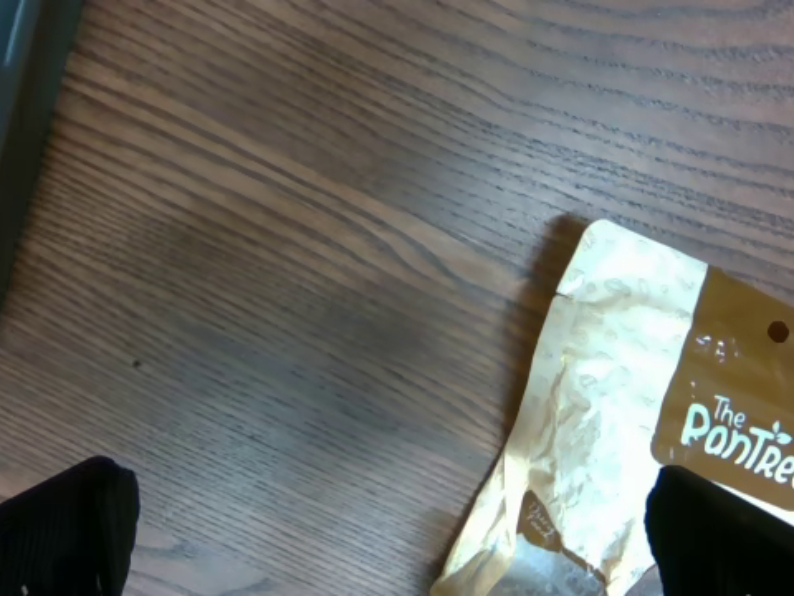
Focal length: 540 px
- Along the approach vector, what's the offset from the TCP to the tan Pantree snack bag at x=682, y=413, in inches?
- 2.7 inches
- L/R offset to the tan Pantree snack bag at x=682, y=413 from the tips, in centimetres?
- 9.6 centimetres to the right
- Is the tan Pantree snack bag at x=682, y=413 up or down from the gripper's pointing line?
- down
